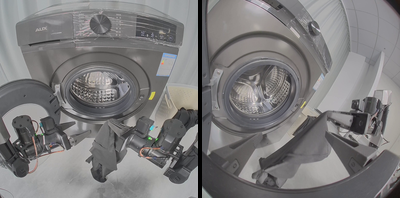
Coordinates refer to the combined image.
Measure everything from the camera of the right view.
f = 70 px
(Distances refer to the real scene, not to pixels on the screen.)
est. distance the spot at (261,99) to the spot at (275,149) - 46.7 cm.
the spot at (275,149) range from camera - 47.6 cm.
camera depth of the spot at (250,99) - 45.3 cm.
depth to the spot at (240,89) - 35.3 cm.
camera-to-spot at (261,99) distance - 51.3 cm.
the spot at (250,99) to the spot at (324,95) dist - 240.3 cm.
